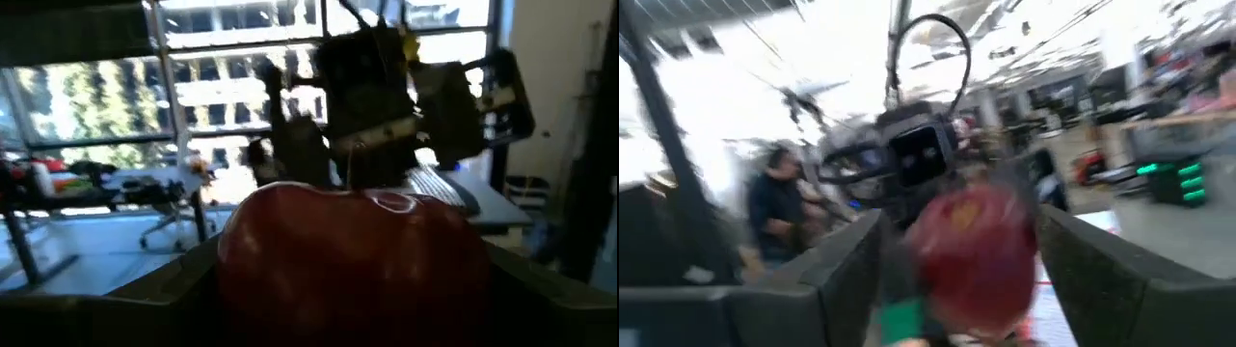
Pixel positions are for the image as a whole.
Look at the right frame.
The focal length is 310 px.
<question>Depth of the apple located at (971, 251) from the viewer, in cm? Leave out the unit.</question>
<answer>14.6</answer>
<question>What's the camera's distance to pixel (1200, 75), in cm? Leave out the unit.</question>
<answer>296.1</answer>
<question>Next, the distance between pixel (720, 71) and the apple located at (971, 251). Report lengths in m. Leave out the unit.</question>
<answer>4.069</answer>
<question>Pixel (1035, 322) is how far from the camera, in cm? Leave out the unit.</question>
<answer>55.7</answer>
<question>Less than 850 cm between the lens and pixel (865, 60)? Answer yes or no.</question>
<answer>Yes.</answer>
